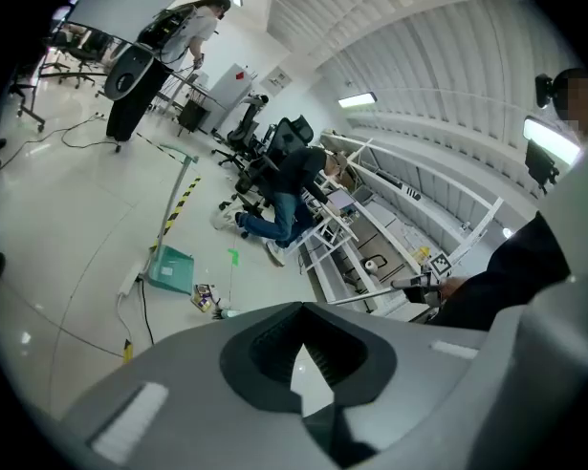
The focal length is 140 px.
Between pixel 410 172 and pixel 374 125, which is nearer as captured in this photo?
pixel 410 172

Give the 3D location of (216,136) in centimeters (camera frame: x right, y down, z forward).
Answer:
(-182.5, -230.7, 275.9)

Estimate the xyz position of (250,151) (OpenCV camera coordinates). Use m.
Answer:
(-0.736, -1.386, 2.148)

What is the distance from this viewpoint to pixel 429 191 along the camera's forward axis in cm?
141.5

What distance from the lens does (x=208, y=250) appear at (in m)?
0.973

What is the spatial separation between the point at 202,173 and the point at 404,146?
344.9 cm

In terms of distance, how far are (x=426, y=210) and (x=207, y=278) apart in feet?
6.335

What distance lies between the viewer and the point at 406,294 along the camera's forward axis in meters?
0.374

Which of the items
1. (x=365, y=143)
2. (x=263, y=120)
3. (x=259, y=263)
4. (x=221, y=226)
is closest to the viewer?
(x=221, y=226)

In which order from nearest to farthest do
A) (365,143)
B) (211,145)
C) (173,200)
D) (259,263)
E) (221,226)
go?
1. (173,200)
2. (221,226)
3. (259,263)
4. (365,143)
5. (211,145)

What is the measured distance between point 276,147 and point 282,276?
4.231ft

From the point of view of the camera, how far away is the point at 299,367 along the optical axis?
79.3cm

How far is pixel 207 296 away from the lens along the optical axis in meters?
0.742

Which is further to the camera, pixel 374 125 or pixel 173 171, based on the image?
pixel 374 125

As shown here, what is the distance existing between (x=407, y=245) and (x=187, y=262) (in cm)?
345.2

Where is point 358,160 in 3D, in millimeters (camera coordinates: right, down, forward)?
(1095, -1296, 2185)

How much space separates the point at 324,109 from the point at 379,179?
3008 mm

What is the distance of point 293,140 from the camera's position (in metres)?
1.390

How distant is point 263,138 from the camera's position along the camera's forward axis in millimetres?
3012

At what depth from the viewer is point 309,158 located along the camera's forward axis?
114.5 cm

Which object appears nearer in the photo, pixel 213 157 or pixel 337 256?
pixel 213 157

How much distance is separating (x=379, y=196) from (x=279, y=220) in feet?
6.559

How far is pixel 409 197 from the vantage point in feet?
4.147
